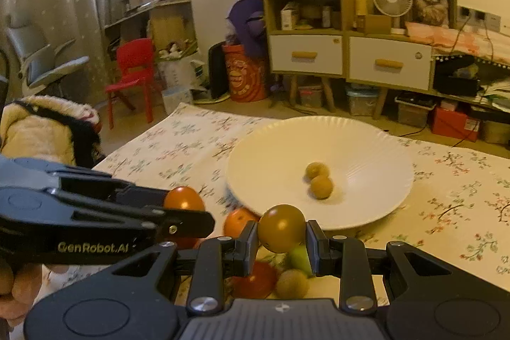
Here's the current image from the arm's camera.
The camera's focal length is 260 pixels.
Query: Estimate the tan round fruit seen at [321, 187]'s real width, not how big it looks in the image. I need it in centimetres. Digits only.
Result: 2.5
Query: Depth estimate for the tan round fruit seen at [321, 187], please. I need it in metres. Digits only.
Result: 0.281
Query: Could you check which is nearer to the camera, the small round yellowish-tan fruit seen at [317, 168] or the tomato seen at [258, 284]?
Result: tomato
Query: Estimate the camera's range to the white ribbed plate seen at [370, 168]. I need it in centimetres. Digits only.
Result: 30.8
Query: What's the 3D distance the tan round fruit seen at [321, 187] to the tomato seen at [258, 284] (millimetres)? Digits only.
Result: 130
